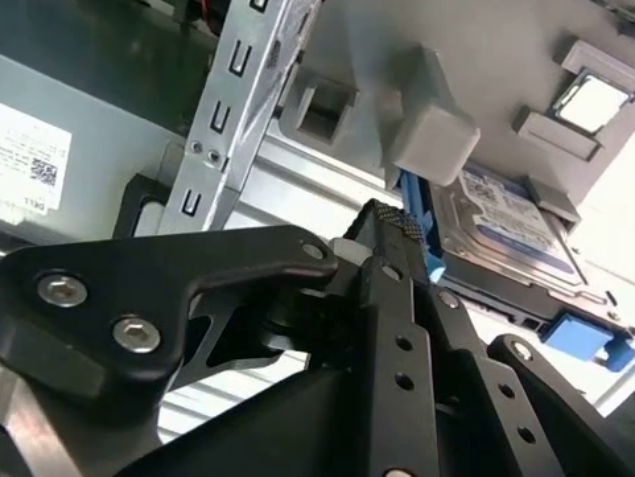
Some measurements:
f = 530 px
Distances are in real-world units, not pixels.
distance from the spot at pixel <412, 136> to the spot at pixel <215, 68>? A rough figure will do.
about 0.08m

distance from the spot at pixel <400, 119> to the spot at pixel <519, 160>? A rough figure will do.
about 0.09m

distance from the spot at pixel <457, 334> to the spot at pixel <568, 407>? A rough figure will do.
about 0.03m

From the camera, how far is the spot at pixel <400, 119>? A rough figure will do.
about 0.35m

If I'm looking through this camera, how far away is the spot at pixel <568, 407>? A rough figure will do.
about 0.10m

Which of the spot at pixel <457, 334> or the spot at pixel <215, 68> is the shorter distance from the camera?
the spot at pixel <457, 334>

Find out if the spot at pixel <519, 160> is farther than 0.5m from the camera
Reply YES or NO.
NO

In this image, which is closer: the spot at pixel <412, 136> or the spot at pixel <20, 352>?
the spot at pixel <20, 352>

